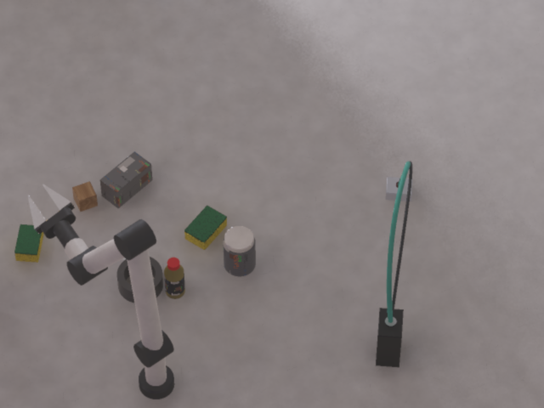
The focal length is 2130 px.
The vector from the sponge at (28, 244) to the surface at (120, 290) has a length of 0.26 meters.
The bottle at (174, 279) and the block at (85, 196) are 0.36 meters apart.
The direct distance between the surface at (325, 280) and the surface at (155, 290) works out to 0.41 meters.
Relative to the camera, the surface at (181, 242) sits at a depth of 5.22 meters.
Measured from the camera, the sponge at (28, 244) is 5.17 meters away.
